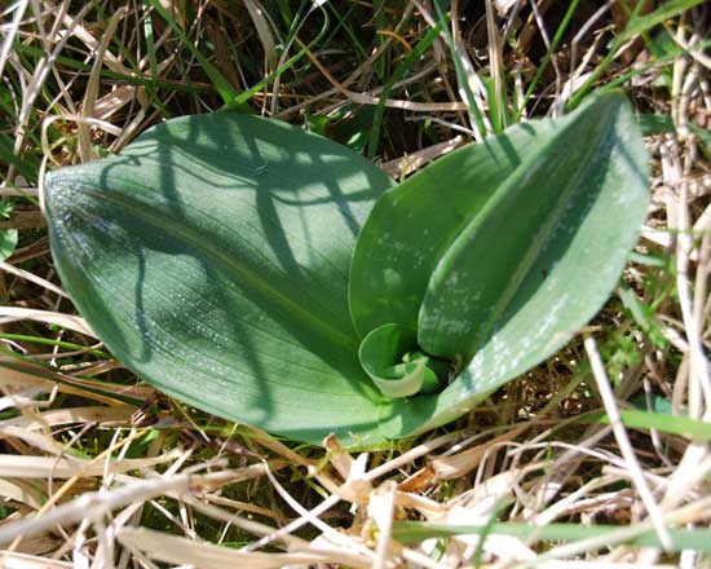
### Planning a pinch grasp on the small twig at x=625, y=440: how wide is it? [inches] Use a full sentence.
The real width of the small twig at x=625, y=440 is roughly 0.1 inches.

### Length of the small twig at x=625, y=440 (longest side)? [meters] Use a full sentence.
The span of the small twig at x=625, y=440 along its longest direction is 0.053 meters.

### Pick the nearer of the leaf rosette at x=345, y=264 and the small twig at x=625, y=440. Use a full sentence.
Looking at the leaf rosette at x=345, y=264 and the small twig at x=625, y=440, what sits nearer the lens is the small twig.

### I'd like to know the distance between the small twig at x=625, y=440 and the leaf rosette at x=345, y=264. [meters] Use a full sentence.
distance from the small twig at x=625, y=440 to the leaf rosette at x=345, y=264 is roughly 0.093 meters

